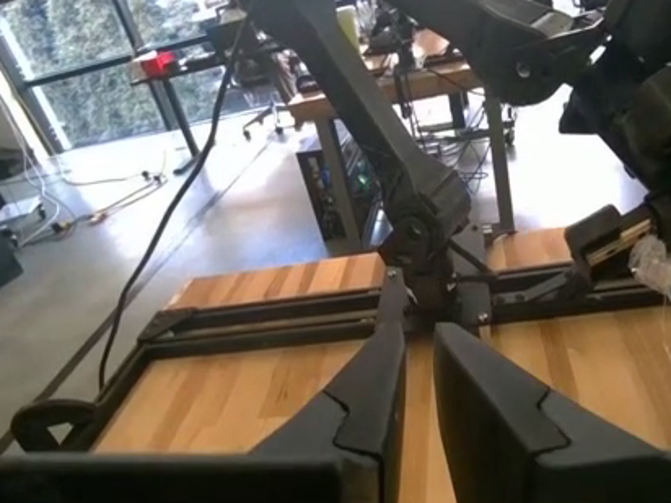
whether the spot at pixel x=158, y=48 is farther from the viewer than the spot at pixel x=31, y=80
No.
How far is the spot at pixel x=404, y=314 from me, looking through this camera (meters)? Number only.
0.58
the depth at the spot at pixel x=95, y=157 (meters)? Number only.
5.11
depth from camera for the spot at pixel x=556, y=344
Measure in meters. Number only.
0.50
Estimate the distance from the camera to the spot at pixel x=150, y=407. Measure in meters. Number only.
0.60
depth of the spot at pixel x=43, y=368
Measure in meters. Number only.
2.43
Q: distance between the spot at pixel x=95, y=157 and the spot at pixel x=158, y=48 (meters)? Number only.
1.44
